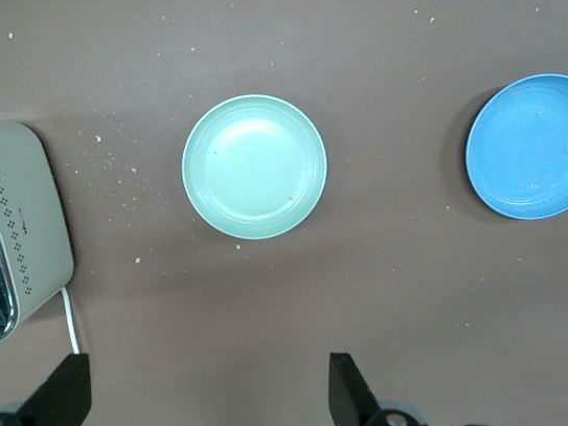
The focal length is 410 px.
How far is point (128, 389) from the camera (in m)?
0.642
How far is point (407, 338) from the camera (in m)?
0.625
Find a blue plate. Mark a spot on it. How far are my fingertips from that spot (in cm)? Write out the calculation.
Where the fingertips would meet: pixel (211, 361), depth: about 16.4 cm
Blue plate: pixel (524, 146), depth: about 56.3 cm
Ahead = object depth - fingertip depth = 56.3 - 16.4 = 39.9 cm
Right of the fingertips: about 41.4 cm
Down from the fingertips: about -15.0 cm
Distance = sqrt(ahead^2 + right^2 + down^2) = sqrt(39.9^2 + 41.4^2 + (-15.0)^2) = 59.4 cm
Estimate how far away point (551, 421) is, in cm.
65.1
